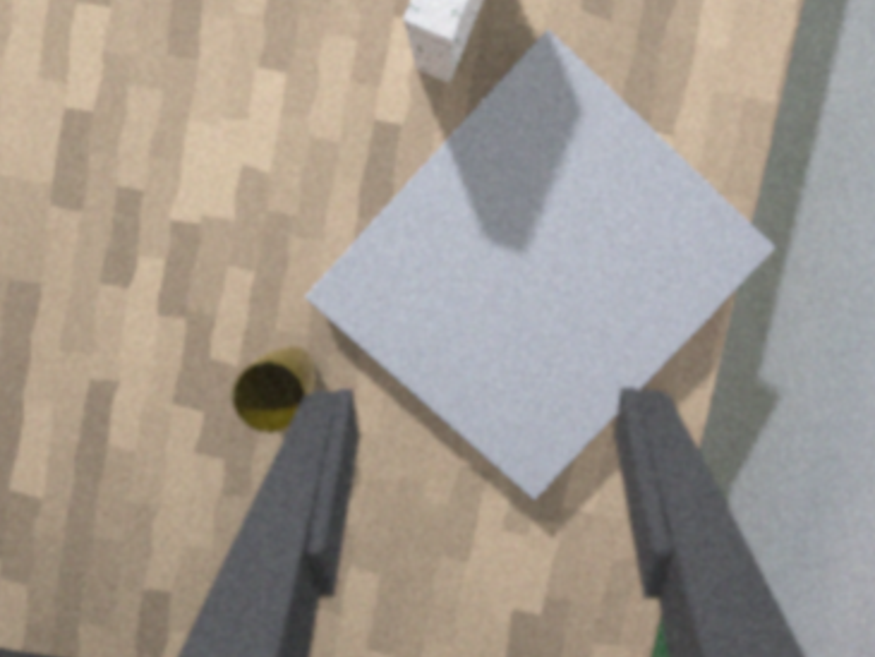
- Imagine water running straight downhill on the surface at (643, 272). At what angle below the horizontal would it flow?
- 0°
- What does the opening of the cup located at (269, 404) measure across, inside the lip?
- 4.8 cm
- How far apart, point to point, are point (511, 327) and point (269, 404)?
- 18.5 cm
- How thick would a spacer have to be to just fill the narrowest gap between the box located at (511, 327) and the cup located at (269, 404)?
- 3.5 cm
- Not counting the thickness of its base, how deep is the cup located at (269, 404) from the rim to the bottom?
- 7.2 cm
